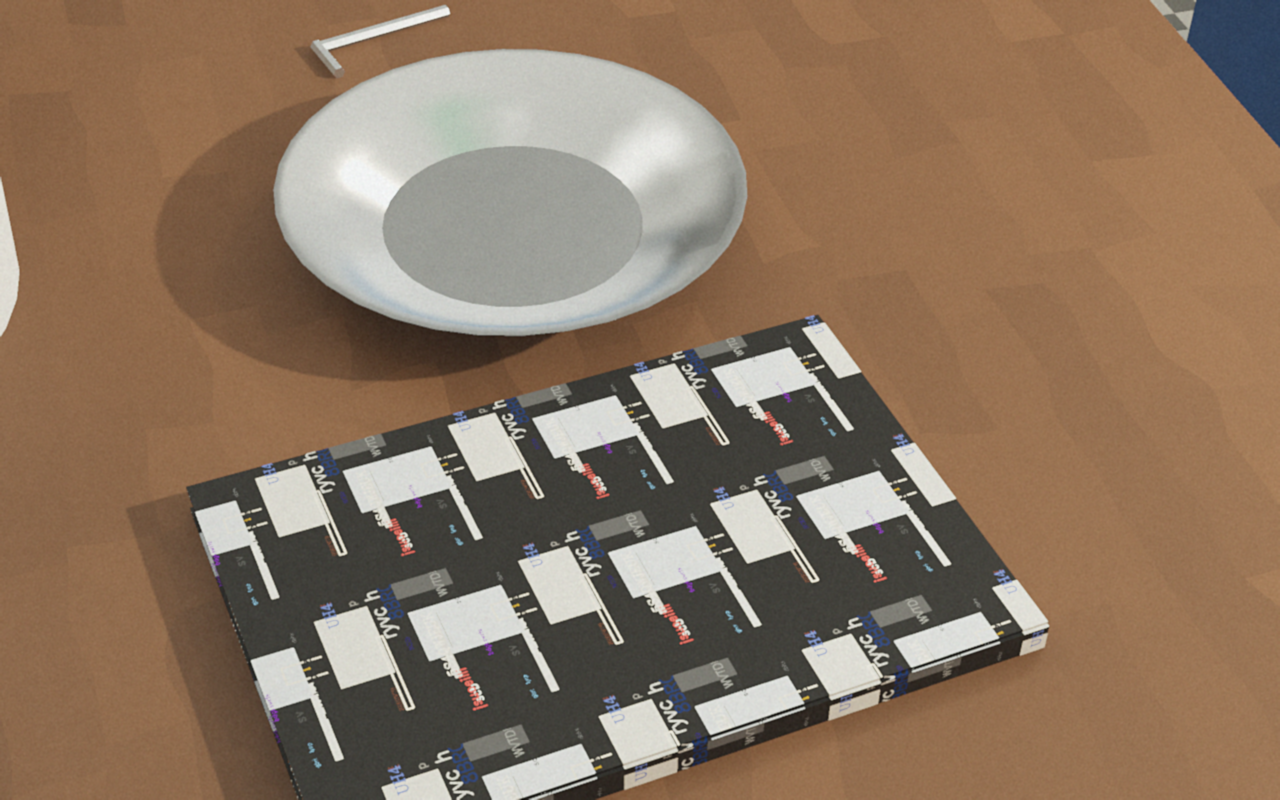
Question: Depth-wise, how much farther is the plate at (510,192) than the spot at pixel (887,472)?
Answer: 10.4 cm

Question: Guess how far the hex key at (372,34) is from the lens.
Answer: 78.1 cm

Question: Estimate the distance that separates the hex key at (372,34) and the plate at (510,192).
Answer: 11.4 cm

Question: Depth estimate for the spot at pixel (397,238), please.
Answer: 68.9 cm

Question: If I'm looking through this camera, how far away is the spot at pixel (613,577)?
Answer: 57.2 cm

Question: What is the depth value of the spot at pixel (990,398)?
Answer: 64.3 cm

